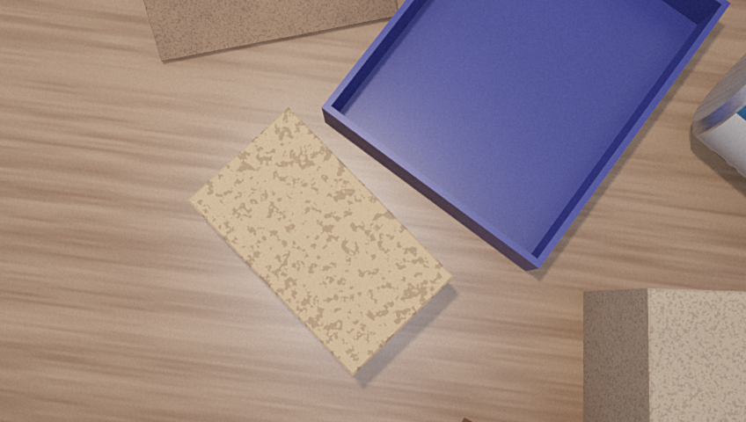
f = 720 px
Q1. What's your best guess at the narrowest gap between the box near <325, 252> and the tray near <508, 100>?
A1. 1 centimetre

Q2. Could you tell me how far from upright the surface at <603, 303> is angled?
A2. 0°

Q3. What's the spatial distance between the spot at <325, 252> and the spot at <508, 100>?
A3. 11 centimetres

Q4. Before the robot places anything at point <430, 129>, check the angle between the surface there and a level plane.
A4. 0°

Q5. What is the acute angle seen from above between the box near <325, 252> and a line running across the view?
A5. 46°

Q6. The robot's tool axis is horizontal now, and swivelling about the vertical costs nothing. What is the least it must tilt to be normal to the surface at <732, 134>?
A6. 17°

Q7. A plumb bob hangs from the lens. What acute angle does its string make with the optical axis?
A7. 7°

